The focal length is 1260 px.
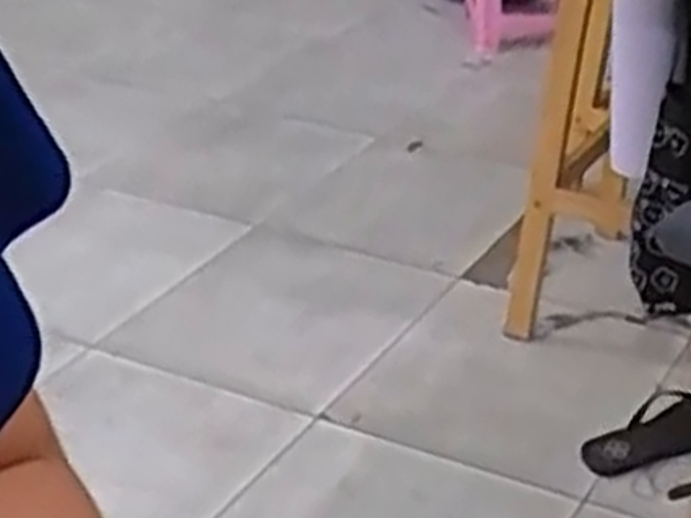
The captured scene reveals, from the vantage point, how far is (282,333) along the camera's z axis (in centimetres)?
199.3

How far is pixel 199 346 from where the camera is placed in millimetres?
1991

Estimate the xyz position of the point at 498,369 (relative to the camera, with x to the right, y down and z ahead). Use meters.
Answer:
(0.228, 0.166, 1.887)

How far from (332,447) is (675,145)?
0.714m

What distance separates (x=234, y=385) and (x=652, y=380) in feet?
1.992

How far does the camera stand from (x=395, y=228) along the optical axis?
2.248 m

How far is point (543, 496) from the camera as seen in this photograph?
163.0 cm

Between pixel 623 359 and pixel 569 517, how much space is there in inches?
13.43

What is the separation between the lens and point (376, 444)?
1.747 metres

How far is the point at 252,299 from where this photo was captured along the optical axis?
209.1 cm

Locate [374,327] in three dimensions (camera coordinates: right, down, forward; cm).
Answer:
(4.7, 10.4, 195.3)

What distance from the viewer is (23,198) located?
0.352 m

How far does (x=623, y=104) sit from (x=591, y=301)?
75.4 cm

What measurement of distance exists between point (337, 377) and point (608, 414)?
1.323 ft

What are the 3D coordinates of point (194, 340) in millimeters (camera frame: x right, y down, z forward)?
(-223, 123, 2003)

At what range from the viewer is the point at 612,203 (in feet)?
5.600

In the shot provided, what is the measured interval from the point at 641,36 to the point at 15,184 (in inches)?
40.16

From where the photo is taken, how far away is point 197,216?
2.350 metres
